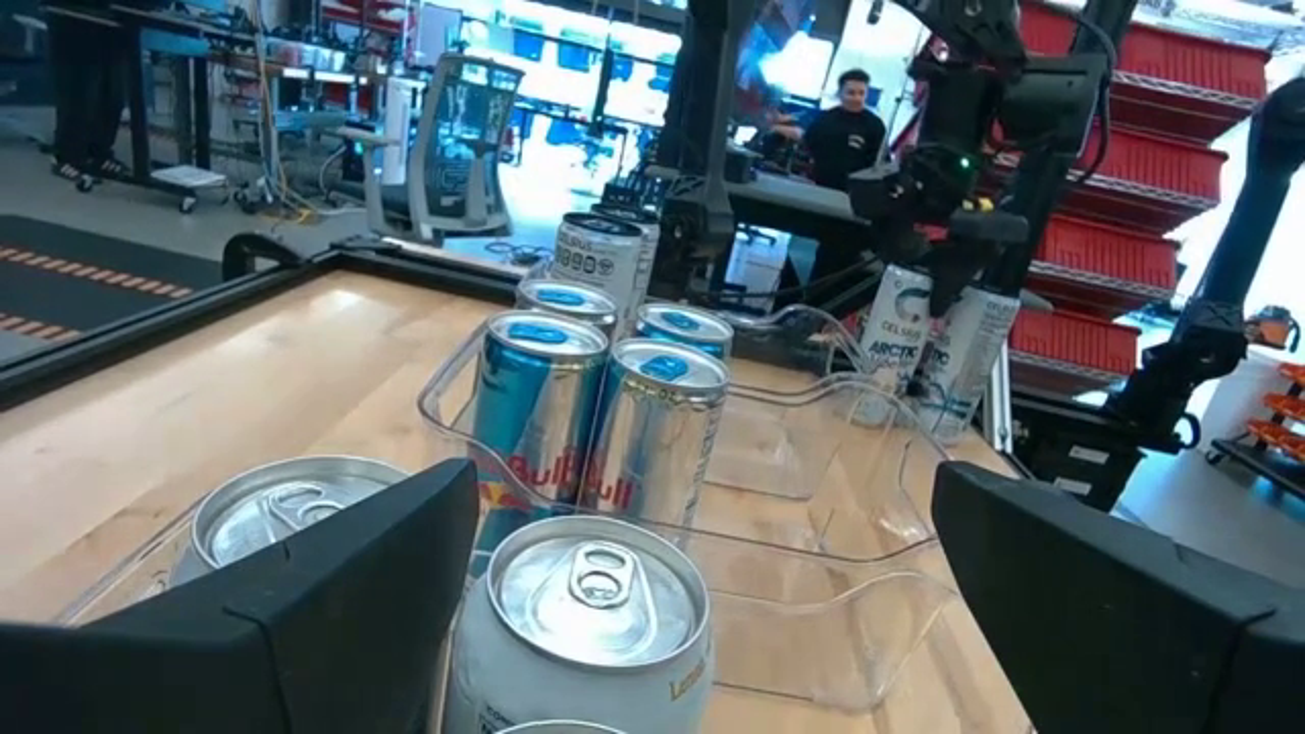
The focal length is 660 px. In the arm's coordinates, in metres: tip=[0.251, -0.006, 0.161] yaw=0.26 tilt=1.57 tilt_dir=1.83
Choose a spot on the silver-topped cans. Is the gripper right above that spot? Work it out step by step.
Silver-topped cans: pixel (602, 600)
Going straight down, the gripper lands: below the picture
Offset right in the picture ≈ -0.013 m
Offset up in the picture ≈ 0.036 m
Picture right, in the arm's axes = (cos(yaw), sin(yaw)) = (cos(0.26), sin(0.26)) = (0.966, 0.257)
Picture up, in the arm's axes = (-sin(yaw), cos(yaw)) = (-0.257, 0.966)
Move = offset right · picture right + offset up · picture up = -0.013 · (0.966, 0.257) + 0.036 · (-0.257, 0.966) = (-0.022, 0.031) m
New position = tip + move = (0.251, -0.006) + (-0.022, 0.031) = (0.229, 0.025) m
Distance to move = √((-0.022)² + 0.031²) = 0.038 m
Lined up (within 0.02 m)? 0.038 ≥ 0.02, so no
